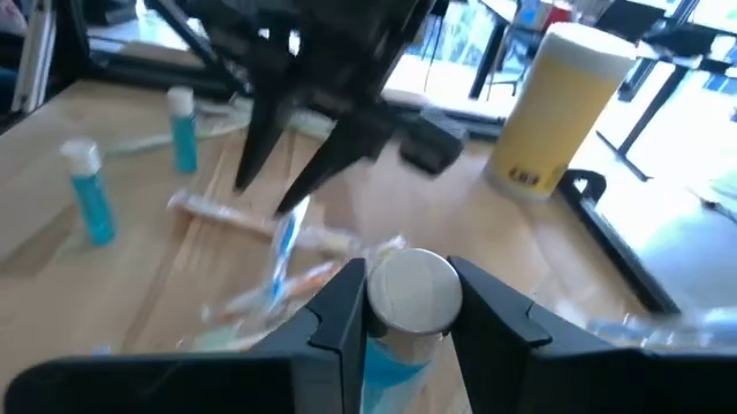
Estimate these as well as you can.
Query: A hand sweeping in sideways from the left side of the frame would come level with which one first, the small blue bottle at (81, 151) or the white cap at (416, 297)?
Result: the small blue bottle
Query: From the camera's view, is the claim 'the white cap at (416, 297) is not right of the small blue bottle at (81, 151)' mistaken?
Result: yes
